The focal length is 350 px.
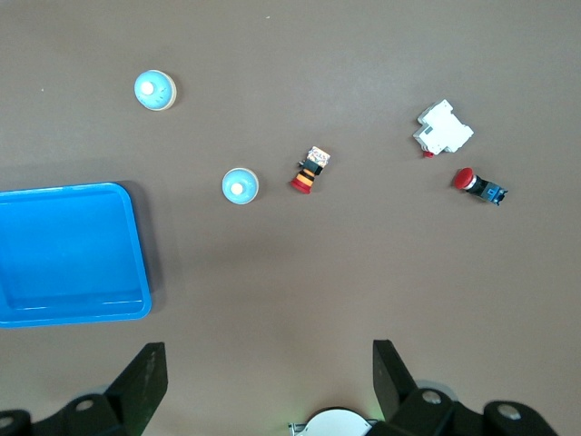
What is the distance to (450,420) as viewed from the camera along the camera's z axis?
96 mm

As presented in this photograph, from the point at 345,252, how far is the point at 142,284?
0.380 meters

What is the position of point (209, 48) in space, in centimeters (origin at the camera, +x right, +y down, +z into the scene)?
(-13.7, -28.2, 57.6)

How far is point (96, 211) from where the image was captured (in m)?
0.646

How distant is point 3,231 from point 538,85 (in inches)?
38.88

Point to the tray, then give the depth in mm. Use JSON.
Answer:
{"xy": [137, 254], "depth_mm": 632}

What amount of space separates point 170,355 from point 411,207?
1.836 ft

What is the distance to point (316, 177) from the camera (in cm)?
62.0

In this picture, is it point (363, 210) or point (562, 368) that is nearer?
point (363, 210)

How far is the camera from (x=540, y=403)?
2.332 ft

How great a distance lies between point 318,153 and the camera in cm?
58.6

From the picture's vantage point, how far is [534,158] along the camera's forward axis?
59.7cm

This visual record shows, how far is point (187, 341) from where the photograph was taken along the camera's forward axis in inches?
27.85

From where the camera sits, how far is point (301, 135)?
1.980ft

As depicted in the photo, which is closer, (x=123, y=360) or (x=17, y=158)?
(x=17, y=158)

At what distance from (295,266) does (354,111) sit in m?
0.296

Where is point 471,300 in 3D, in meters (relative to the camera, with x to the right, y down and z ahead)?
(0.340, 0.153, 0.664)

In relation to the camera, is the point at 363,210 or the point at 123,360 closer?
the point at 363,210
